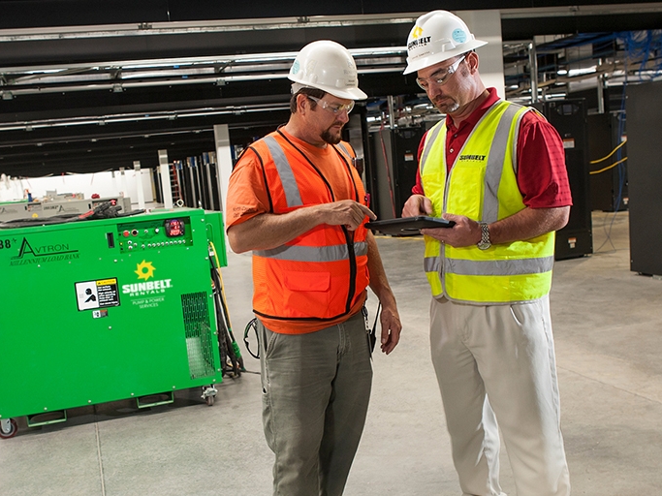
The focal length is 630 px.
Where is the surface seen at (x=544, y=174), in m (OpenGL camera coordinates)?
(0.66, 0.23, -1.99)

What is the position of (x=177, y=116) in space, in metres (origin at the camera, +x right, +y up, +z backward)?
(-2.95, 2.52, -12.01)

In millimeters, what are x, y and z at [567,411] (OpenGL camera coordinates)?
(1338, -926, -3628)

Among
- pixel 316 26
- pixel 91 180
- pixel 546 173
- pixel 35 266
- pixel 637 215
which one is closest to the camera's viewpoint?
pixel 546 173

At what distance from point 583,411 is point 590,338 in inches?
63.9

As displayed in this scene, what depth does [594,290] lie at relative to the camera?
694 centimetres

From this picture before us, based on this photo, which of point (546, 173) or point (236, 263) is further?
point (236, 263)

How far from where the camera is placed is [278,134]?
2.05 m

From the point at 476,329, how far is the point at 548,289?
0.97 feet

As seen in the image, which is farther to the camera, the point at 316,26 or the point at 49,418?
the point at 316,26

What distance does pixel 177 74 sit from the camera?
7.80 metres

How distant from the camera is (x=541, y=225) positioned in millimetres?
2025

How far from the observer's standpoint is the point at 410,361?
188 inches

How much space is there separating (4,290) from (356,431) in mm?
2627

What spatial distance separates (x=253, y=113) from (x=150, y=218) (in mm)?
9452

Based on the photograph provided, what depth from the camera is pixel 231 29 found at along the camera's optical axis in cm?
592

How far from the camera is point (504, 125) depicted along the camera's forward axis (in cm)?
203

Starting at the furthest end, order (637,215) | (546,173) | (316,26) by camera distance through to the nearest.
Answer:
(637,215), (316,26), (546,173)

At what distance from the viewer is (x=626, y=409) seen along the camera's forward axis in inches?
142

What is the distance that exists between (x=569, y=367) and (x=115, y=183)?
3201 centimetres

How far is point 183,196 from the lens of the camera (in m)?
31.8

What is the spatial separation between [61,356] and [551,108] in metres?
7.16
